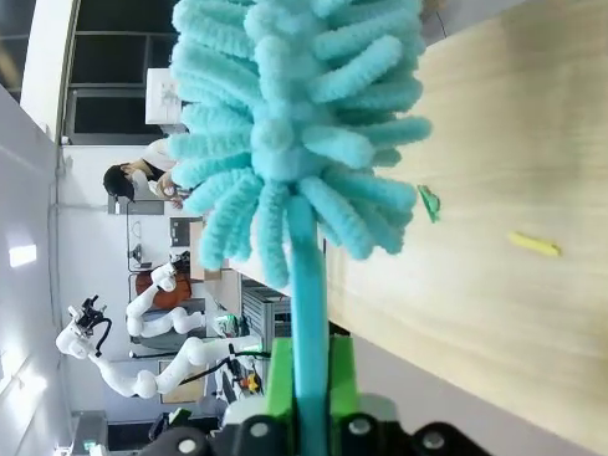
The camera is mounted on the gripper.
> What's the range from the camera to the spot at (4, 47)? Measure in feet. No need to be exact. Digits only.
15
> From this vantage point, how far off is the spot at (14, 420)? Measure in feet. No need to be exact. Digits only.
10
> Estimate depth: the spot at (106, 230). Measure in feet. No need to be exact. Digits only.
19
> In this photo, does the spot at (100, 430) lie less than 10 feet from the point the shot was taken from?
No
